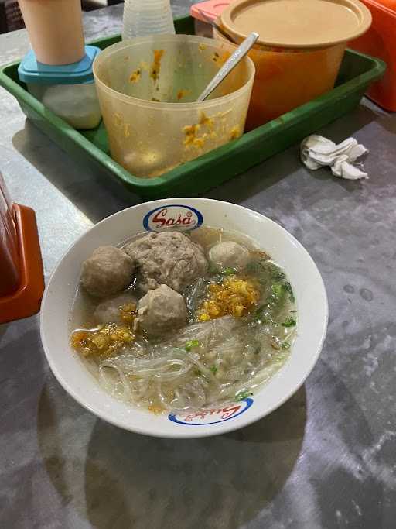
Question: Depth to the meatball seen at (167, 260), please. [cm] No need to be exact. Write numbers in words.
Answer: Forty-five centimetres

Question: Guess how far point (106, 330) is from the lens. [cm] No need to be exact. Write numbers in words.
Answer: Forty-three centimetres

Question: Order the orange plastic container seen at (289, 79) and point (130, 262) by distance to the camera: which is closest?
Answer: Point (130, 262)

Question: How far back from the lens is point (366, 209) in cm? No need to be exact. Write numbers in words.
Answer: Fifty-eight centimetres

Question: Range to point (302, 187) in cm? No need to be exact. Write numbers in words.
Answer: Sixty-one centimetres

Question: What's the straight distance from the orange plastic container seen at (289, 79) over to the meatball seen at (167, 260) in cm? No need to be exact. Write numbers in words.
Answer: Twenty-six centimetres

Question: How far is point (366, 209) away from point (130, 262) in cm? No need to be exact. Write numbers in words.
Answer: Twenty-five centimetres

